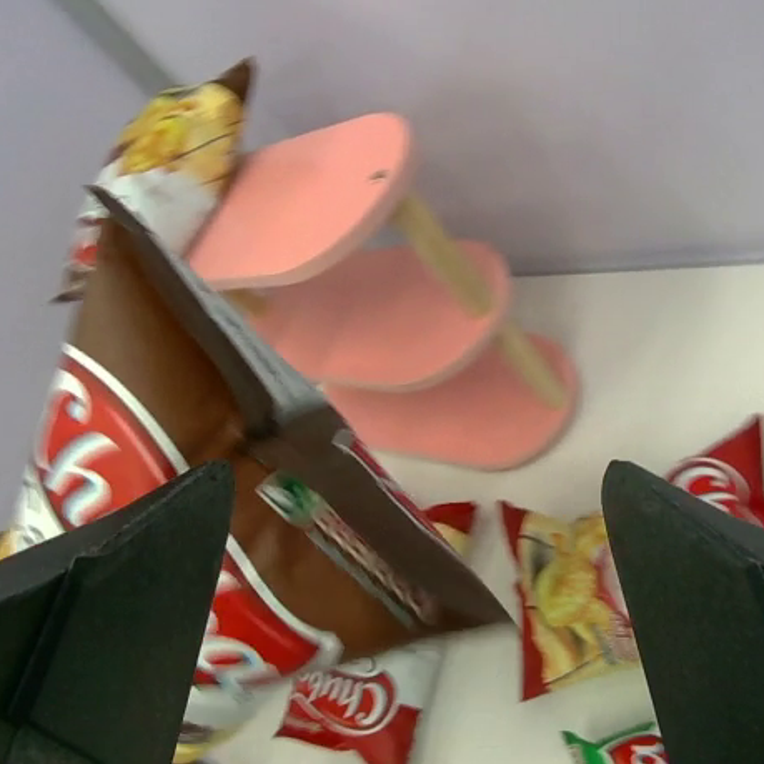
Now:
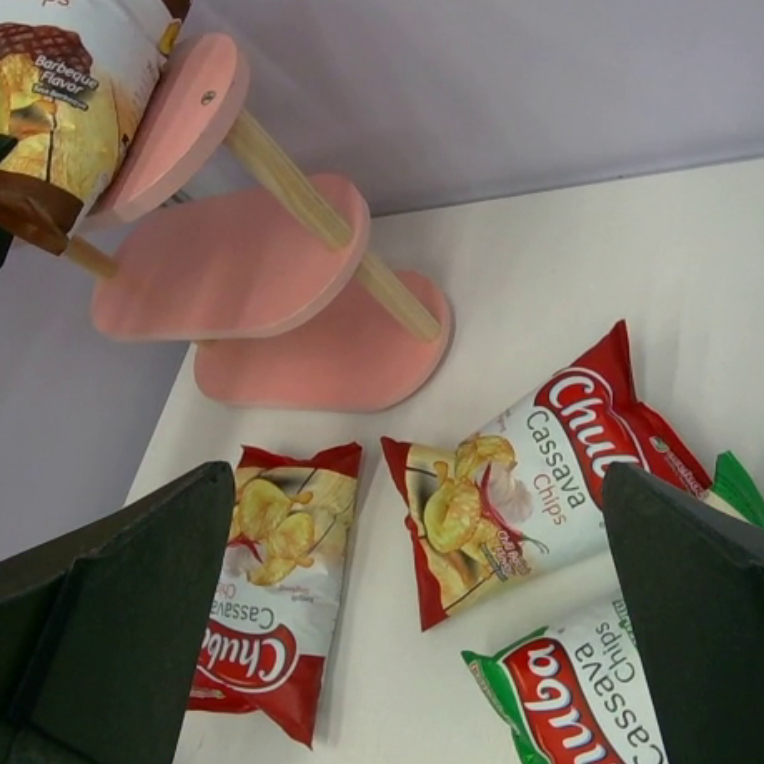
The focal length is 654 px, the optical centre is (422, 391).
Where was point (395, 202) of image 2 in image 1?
[530, 265]
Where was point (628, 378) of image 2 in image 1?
[760, 475]
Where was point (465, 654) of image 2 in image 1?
[565, 735]
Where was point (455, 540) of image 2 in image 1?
[565, 616]
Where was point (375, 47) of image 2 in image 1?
[530, 125]
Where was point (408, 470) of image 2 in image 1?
[523, 537]
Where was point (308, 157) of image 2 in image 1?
[452, 218]
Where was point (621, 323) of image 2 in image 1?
[757, 418]
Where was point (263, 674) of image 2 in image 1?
[361, 717]
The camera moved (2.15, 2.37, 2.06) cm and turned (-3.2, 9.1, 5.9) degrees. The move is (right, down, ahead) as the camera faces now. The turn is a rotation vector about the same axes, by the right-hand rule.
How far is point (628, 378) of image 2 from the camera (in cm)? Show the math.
Match in image 1: (760, 475)
Lens distortion: small
Without the rotation = (760, 475) rotated by (3.2, -9.1, -5.9) degrees = (641, 406)
Disparity in y = 406 - 378 = 28 px
Pixels from centre = 406 - 391 = 15 px
Depth = (focal length × move down - pixels from centre × move ahead) / disparity = (654 × 2.37 - 15 × 2.06) / 28 = (1549.98 - 30.9) / 28 = 1519.08 / 28 = 54.3 cm
